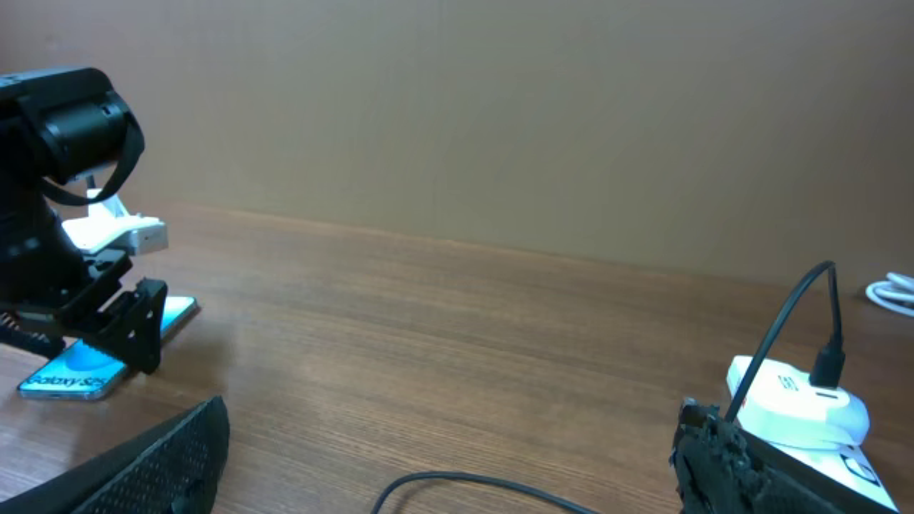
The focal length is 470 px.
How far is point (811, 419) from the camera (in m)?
0.28
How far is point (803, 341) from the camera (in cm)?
45.0
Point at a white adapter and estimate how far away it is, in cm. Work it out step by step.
Pixel: (804, 416)
Endpoints: (791, 446), (818, 387)
Apparent size = √((818 − 791)² + (446 − 387)²) = 65 px
Real size ≈ 4.2 cm
Depth = focal length × real size / apparent size = 470 × 4.2 / 65 = 30.4 cm
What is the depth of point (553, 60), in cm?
52.6
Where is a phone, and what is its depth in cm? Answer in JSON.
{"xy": [80, 376], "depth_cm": 36.3}
